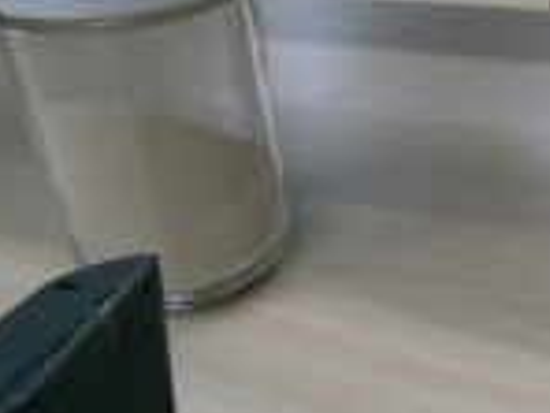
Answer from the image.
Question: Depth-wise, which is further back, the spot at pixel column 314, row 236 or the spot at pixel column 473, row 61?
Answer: spot at pixel column 473, row 61

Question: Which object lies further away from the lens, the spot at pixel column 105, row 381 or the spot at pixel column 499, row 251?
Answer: spot at pixel column 499, row 251

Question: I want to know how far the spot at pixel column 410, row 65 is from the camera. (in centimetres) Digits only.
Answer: 45.5

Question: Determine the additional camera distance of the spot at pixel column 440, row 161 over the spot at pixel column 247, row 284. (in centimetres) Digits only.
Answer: 7.3

